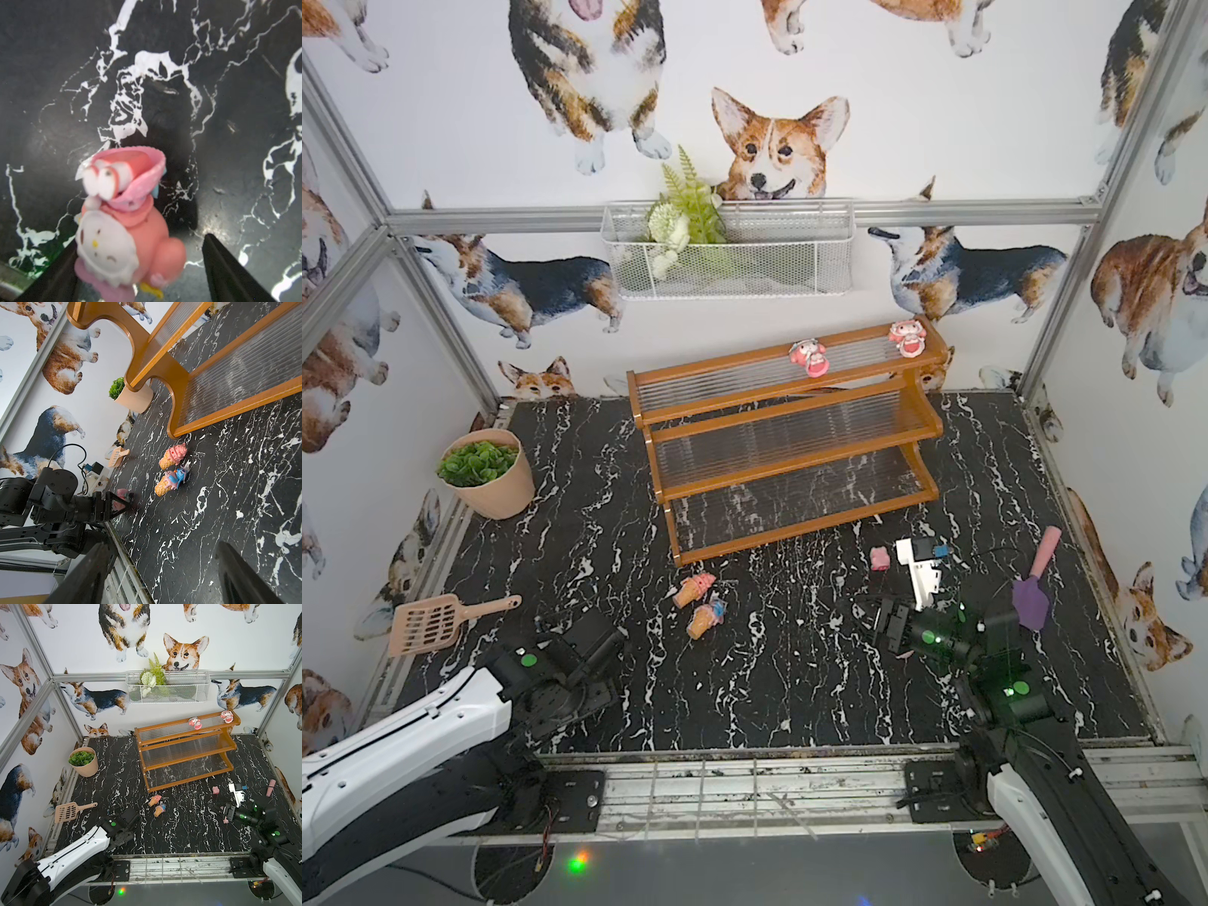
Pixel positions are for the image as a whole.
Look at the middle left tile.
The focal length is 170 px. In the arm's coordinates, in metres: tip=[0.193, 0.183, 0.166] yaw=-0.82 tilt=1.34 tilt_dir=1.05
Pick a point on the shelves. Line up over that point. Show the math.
Shelves: at (294, 382)
Going straight down, the gripper lands at: (284, 581)
Error right in the image ≈ 0.107 m
Error up in the image ≈ 0.185 m
Image right, in the arm's axes = (cos(yaw), sin(yaw)) = (cos(-0.82), sin(-0.82)) = (0.682, -0.731)
Image up, in the arm's axes = (-sin(yaw), cos(yaw)) = (0.731, 0.682)
Move = error right × image right + error up × image up = 0.107 × (0.682, -0.731) + 0.185 × (0.731, 0.682) = (0.208, 0.048) m
Goal = tip + move = (0.193, 0.183) + (0.208, 0.048) = (0.401, 0.231) m
Length of the move = √(0.208² + 0.048²) = 0.213 m
Lined up before moving (within 0.02 m)? 0.213 ≥ 0.02, so no
